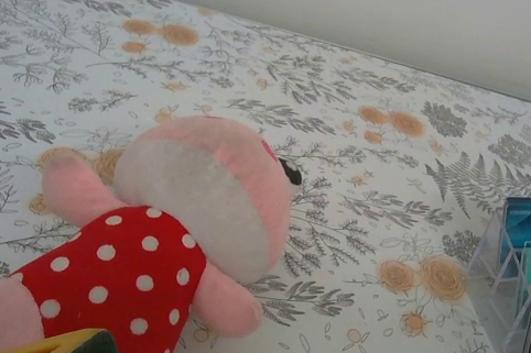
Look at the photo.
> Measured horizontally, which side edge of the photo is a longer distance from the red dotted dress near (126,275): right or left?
Right
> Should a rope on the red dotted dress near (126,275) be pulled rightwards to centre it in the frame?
Yes
